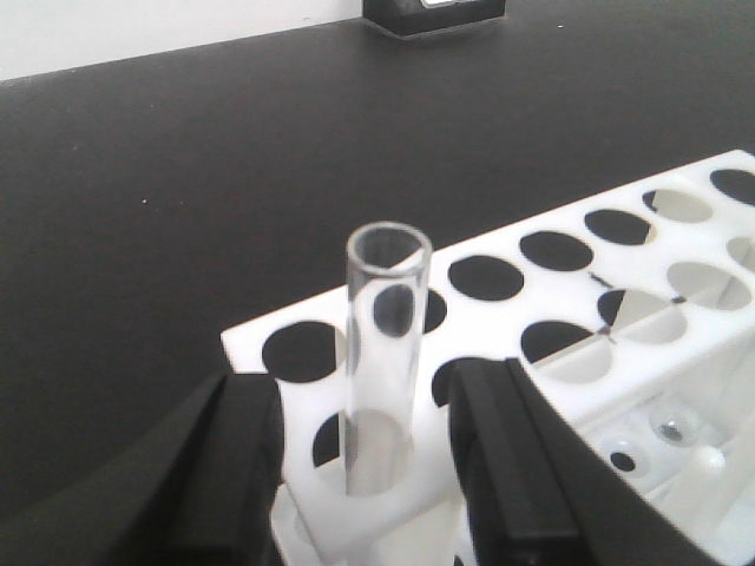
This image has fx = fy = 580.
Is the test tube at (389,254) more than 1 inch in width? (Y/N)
N
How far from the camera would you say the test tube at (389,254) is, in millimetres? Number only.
110
